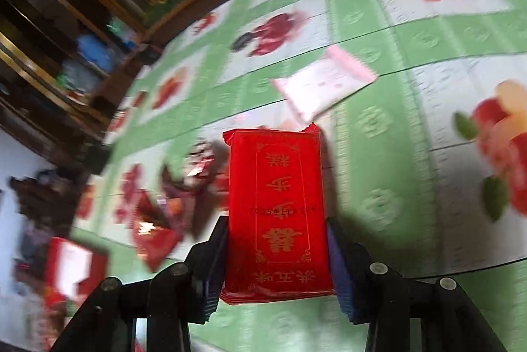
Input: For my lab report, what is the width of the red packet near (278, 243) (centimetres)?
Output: I'd say 4.6 centimetres.
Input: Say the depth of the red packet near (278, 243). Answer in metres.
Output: Its depth is about 0.107 metres.
